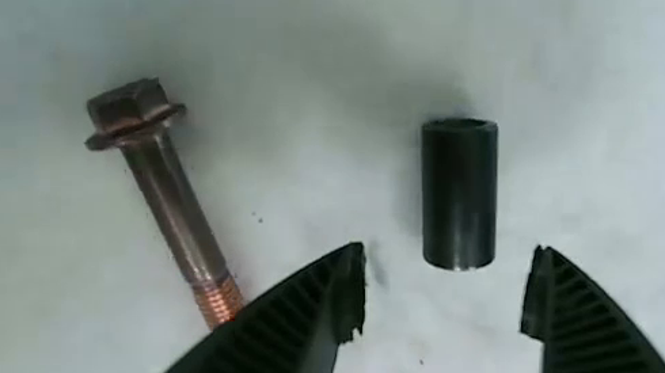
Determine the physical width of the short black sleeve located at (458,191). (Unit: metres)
To fit around the short black sleeve located at (458,191), the fingers should spread 0.017 metres.

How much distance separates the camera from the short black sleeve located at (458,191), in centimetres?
The z-distance from the camera to the short black sleeve located at (458,191) is 13.5 centimetres.

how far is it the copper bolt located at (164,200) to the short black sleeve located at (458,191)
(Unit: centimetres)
The distance from the copper bolt located at (164,200) to the short black sleeve located at (458,191) is 6.2 centimetres.

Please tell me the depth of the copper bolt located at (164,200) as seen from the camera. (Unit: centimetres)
The distance between the lens and the copper bolt located at (164,200) is 12.7 centimetres.

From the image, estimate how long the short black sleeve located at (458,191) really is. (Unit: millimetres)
The real-world length of the short black sleeve located at (458,191) comes to approximately 35 millimetres.

